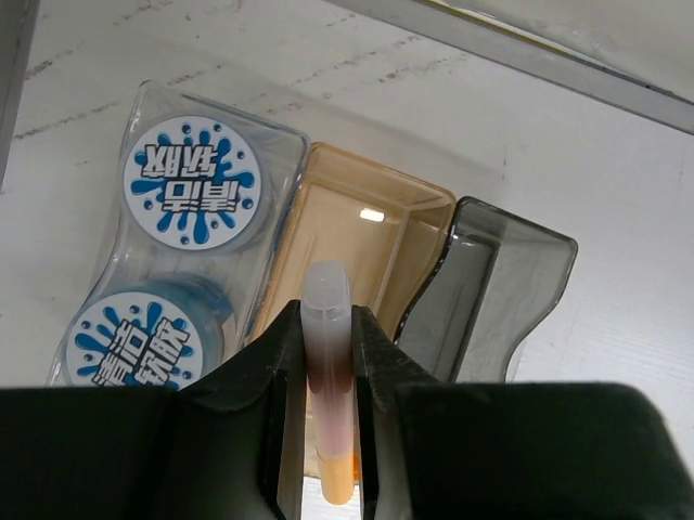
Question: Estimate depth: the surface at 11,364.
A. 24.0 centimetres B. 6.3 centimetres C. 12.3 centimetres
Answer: A.

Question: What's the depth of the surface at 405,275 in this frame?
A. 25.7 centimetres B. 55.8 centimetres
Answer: A.

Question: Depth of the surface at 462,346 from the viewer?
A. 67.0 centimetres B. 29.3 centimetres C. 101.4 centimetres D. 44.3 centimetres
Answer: B.

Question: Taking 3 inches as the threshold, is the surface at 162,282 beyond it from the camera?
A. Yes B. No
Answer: A.

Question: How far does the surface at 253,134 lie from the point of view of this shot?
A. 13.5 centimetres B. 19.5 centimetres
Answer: B.

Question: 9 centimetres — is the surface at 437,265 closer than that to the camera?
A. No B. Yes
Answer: A.

